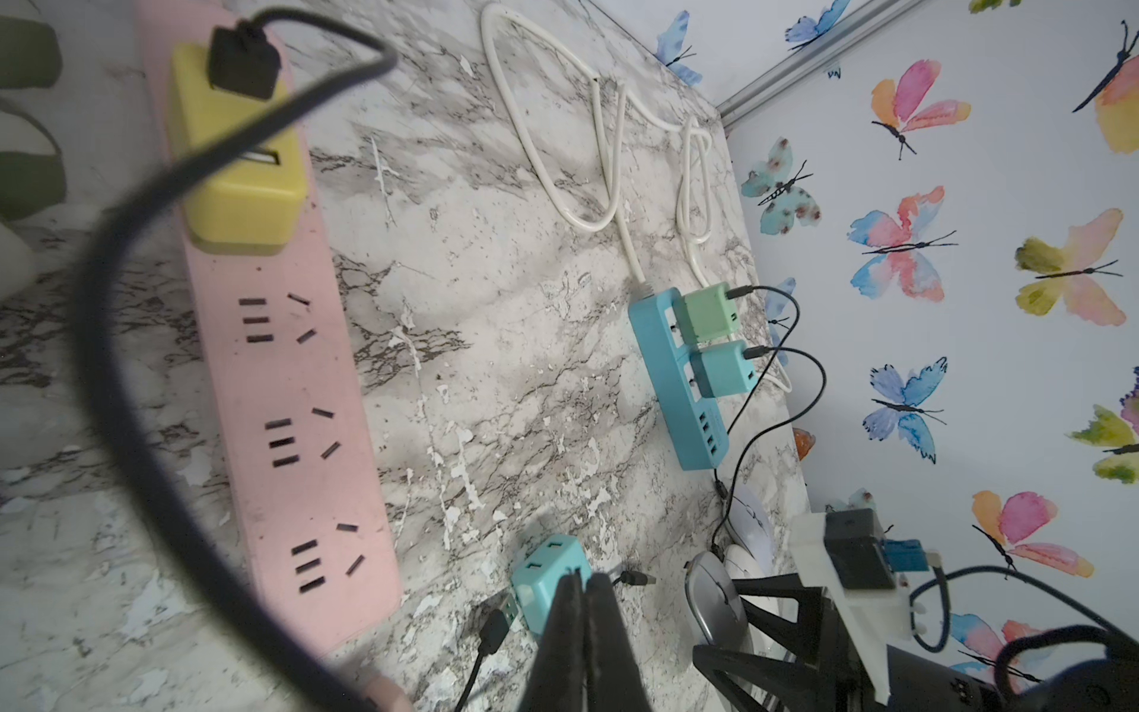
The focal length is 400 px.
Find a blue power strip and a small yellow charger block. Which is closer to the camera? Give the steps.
Blue power strip: at (694, 421), depth ≈ 36.1 cm
Small yellow charger block: at (243, 209), depth ≈ 11.7 cm
Depths: 11.7 < 36.1
Answer: small yellow charger block
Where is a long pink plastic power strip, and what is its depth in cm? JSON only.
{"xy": [270, 315], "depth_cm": 14.6}
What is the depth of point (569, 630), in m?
0.073
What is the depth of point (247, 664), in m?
0.144
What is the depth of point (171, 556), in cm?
13.5
